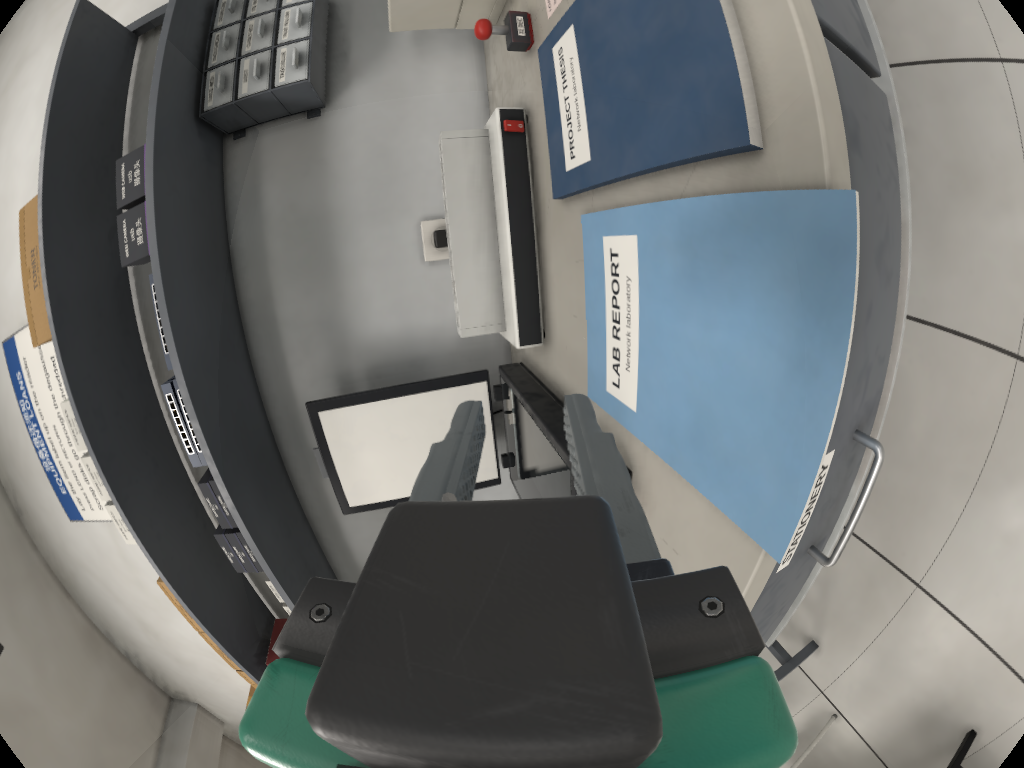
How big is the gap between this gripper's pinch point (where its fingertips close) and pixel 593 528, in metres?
0.126

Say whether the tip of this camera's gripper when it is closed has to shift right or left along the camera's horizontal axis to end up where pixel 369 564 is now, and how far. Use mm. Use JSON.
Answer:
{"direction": "left", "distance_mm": 22}

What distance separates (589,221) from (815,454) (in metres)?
0.300

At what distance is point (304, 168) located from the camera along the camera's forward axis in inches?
22.88

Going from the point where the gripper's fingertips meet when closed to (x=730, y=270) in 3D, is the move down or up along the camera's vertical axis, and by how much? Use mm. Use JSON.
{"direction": "up", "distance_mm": 82}

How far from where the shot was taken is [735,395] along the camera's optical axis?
20.7 cm

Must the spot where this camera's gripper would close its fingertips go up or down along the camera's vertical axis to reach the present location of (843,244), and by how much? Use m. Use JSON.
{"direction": "up", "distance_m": 0.076}

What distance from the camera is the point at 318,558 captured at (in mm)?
824

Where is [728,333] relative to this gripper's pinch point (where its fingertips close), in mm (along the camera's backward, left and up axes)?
(-37, -129, 45)

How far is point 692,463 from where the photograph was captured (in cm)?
26.0

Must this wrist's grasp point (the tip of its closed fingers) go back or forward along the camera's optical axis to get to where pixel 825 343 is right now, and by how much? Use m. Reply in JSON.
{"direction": "back", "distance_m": 0.032}

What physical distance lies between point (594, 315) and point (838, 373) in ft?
0.901

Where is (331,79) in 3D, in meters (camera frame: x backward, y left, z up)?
(-0.524, 0.371, 0.626)

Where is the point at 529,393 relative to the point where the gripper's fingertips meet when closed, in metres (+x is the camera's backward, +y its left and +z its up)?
(-0.414, -0.022, -0.001)

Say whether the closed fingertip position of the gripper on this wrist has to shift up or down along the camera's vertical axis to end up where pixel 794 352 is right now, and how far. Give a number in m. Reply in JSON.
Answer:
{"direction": "up", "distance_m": 0.030}

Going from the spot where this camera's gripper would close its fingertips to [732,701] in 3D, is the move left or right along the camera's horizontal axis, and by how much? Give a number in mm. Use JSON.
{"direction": "right", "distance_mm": 24}

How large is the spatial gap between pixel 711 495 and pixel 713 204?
0.200 m

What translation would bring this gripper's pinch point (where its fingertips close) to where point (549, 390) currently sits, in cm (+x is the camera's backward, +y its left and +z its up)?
(-41.8, -5.4, 0.3)

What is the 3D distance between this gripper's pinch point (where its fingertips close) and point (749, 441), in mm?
147

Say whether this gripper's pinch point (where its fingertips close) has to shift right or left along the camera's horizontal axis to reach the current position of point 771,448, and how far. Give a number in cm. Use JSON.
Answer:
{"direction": "right", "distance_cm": 14.6}
